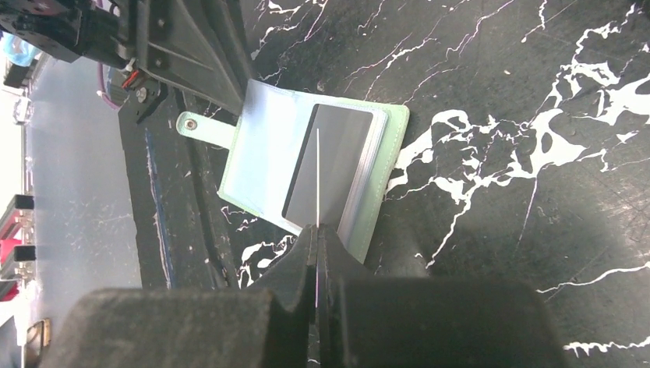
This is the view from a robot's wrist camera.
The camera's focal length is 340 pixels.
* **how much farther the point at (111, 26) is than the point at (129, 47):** 13.7 centimeters.
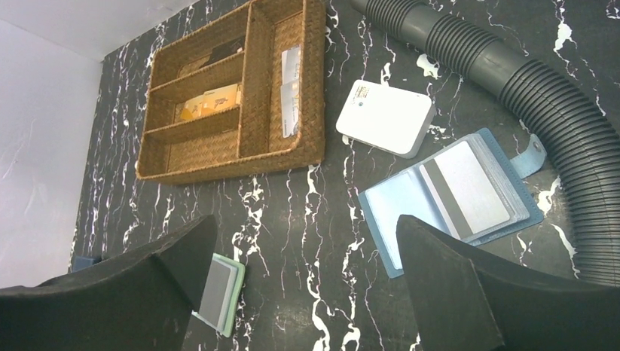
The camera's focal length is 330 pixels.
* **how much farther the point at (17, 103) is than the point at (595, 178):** 54.2 centimeters.
